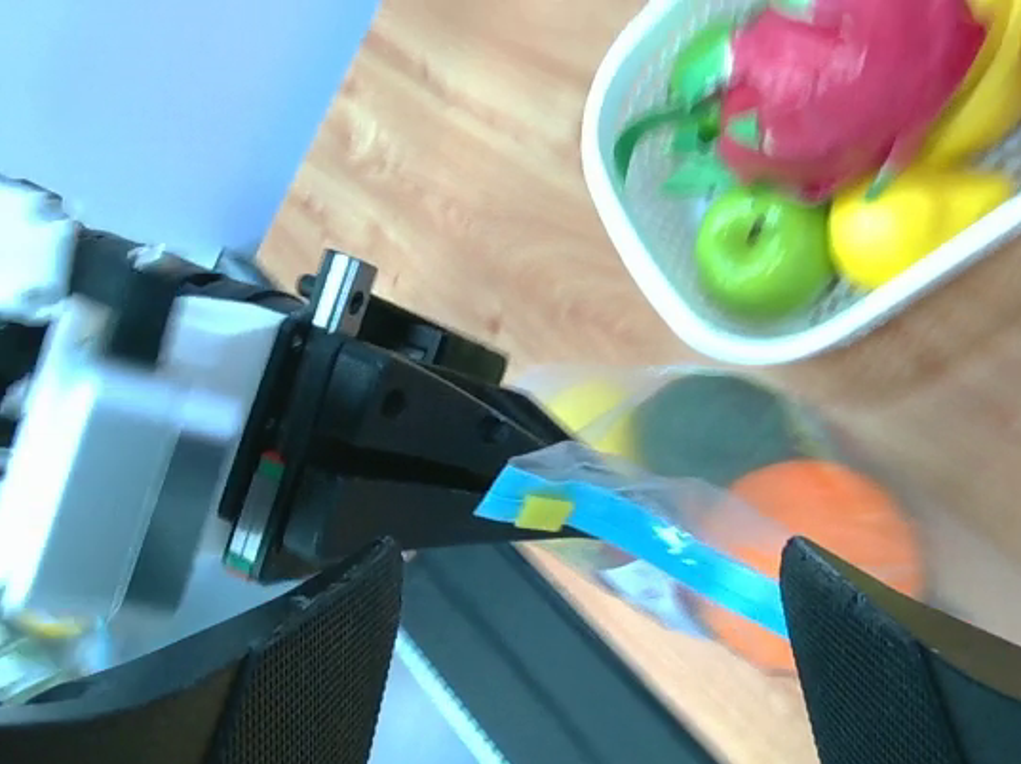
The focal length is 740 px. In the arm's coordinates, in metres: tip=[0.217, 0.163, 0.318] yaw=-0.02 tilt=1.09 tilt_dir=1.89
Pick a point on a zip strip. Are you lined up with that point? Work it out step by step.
Zip strip: at (654, 538)
Where the gripper would land, going straight down: (727, 550)
Offset right in the picture ~ -0.017 m
Offset up in the picture ~ 0.004 m
Picture right, in the arm's axes = (cos(yaw), sin(yaw)) = (cos(-0.02), sin(-0.02)) = (1.000, -0.020)
Picture up, in the arm's axes = (-sin(yaw), cos(yaw)) = (0.020, 1.000)
Move = offset right * picture right + offset up * picture up = -0.017 * (1.000, -0.020) + 0.004 * (0.020, 1.000) = (-0.017, 0.004) m
Target = tip + move = (0.217, 0.163) + (-0.017, 0.004) = (0.200, 0.167) m
Length of the move = sqrt((-0.017)**2 + 0.004**2) = 0.017 m
Lined up (within 0.02 m)? 0.017 < 0.02, so yes
